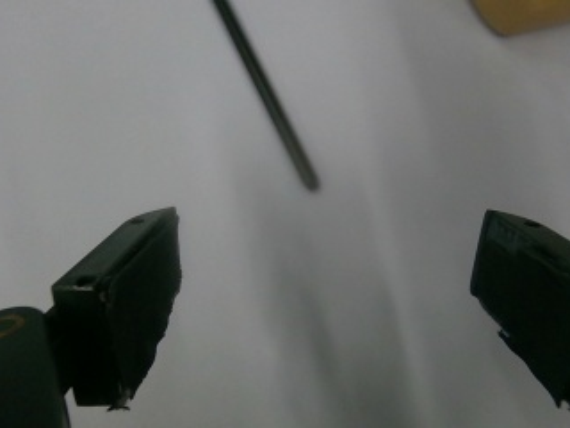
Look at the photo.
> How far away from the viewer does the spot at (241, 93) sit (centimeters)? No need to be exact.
15
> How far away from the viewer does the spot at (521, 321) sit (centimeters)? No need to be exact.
8
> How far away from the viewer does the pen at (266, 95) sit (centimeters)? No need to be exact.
15
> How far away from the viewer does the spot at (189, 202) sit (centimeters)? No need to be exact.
15
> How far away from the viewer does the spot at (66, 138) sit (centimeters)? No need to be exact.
16
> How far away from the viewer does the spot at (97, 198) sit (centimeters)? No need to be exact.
15
